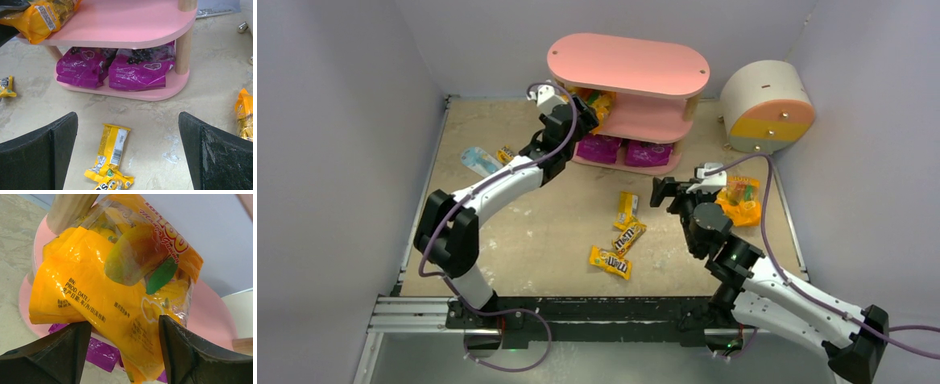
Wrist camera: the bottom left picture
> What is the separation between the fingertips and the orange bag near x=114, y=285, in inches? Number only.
1.9
